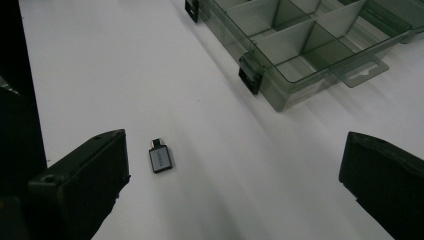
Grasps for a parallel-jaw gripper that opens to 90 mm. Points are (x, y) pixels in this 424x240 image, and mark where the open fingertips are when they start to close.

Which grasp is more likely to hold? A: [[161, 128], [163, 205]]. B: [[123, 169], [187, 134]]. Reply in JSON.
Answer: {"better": "B", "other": "slips"}

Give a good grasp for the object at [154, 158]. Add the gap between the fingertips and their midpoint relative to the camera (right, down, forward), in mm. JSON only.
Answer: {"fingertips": [[137, 162], [182, 148]], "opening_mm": 37, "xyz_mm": [-40, 28, 170]}

